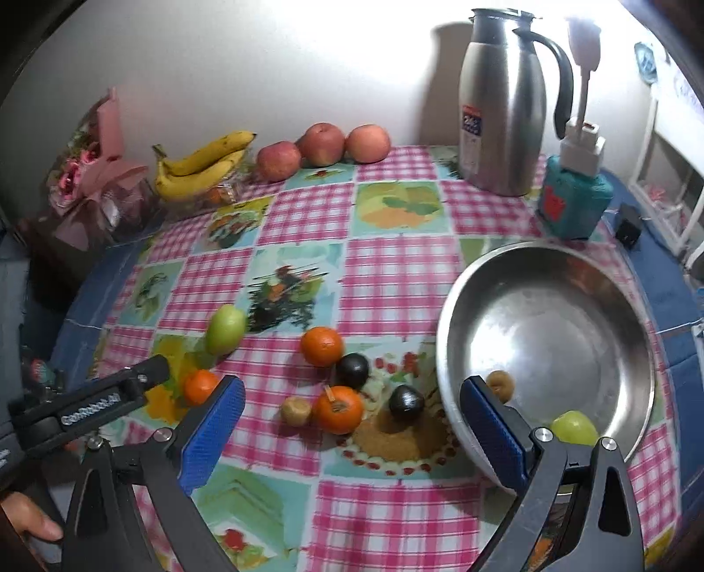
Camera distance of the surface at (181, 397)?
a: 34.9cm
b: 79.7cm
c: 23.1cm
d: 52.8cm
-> c: 23.1cm
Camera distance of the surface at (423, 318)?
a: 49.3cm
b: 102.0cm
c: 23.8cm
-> c: 23.8cm
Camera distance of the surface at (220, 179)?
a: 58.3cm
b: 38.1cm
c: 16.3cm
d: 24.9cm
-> b: 38.1cm
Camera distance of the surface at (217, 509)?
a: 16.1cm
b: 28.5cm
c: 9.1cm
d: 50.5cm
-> a: 16.1cm
